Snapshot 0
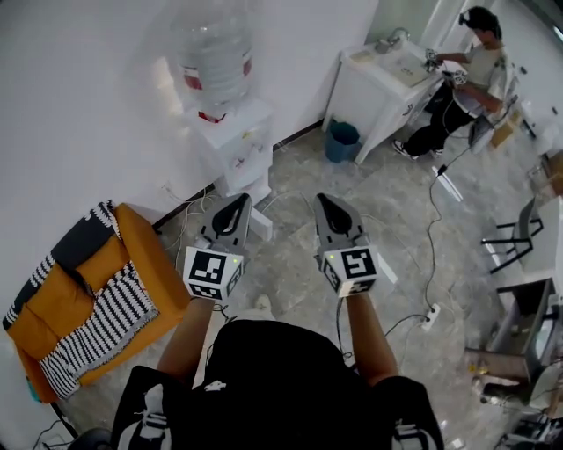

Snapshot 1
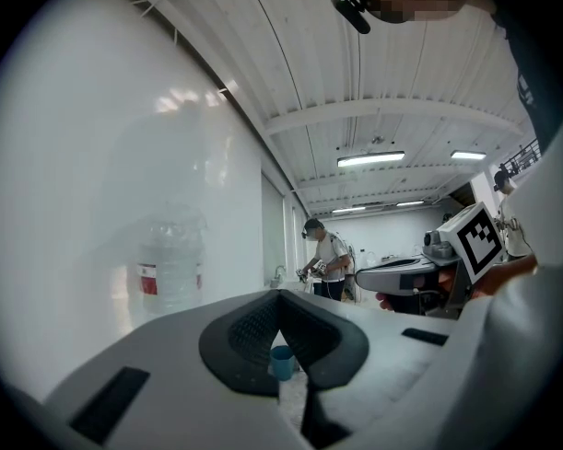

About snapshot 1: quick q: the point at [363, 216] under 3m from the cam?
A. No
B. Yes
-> A.
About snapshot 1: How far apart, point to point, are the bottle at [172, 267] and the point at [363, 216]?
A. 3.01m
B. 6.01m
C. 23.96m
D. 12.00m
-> B.
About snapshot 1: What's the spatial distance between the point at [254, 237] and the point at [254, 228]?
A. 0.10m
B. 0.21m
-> A.
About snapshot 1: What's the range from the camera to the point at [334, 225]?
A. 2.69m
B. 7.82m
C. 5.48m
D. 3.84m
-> C.
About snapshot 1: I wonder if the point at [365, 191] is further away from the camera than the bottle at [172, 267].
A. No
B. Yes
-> B.
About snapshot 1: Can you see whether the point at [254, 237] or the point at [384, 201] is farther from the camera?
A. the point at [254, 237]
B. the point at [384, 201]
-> B.
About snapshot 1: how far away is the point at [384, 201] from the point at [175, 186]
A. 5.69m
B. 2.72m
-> A.
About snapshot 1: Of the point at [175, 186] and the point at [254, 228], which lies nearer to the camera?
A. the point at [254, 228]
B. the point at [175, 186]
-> B.
